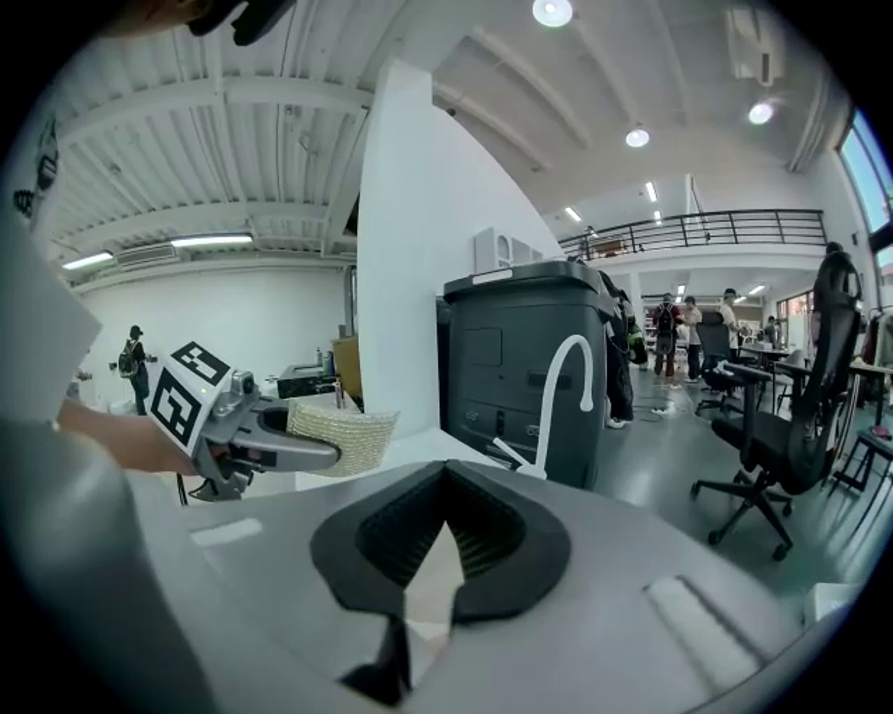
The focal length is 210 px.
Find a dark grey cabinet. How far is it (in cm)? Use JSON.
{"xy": [525, 364], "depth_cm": 58.0}
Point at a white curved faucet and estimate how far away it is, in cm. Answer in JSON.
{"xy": [546, 405], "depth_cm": 29.5}
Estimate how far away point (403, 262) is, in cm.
66.5
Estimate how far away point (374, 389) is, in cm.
69.7
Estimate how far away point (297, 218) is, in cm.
190.6
